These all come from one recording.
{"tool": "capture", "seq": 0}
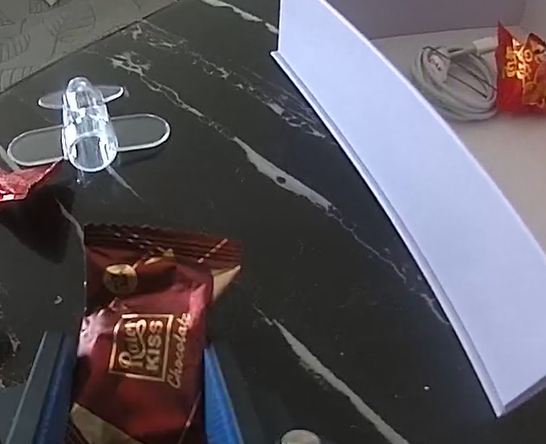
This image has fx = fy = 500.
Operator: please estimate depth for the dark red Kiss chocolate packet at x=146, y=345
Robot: Its depth is about 11.5 centimeters.
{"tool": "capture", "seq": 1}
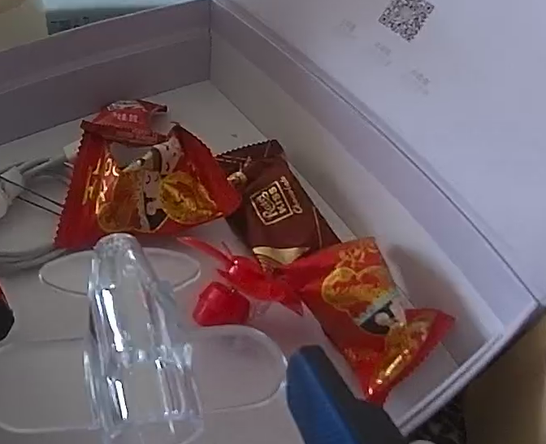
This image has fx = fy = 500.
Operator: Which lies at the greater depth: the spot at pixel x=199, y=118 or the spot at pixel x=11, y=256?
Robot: My answer is the spot at pixel x=199, y=118.
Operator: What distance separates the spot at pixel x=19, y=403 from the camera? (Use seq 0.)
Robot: Approximately 8.1 centimeters.
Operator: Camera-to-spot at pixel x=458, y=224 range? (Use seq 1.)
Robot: It's 17.7 centimeters away.
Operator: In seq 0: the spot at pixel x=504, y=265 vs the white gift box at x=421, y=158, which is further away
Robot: The more distant is the white gift box at x=421, y=158.
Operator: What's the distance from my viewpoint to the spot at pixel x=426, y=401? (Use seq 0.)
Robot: It's 16.7 centimeters away.
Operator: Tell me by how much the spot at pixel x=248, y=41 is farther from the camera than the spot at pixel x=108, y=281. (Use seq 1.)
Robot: Something like 13.0 centimeters.
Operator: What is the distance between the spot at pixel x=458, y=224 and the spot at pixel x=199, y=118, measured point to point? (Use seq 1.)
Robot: Close to 15.3 centimeters.
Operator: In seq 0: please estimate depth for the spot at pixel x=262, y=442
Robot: Looks like 8.3 centimeters.
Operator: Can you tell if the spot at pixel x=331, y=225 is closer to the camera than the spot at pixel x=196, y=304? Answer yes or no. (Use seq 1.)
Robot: No
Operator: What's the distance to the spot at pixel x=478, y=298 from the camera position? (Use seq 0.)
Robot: Roughly 17.0 centimeters from the viewpoint.
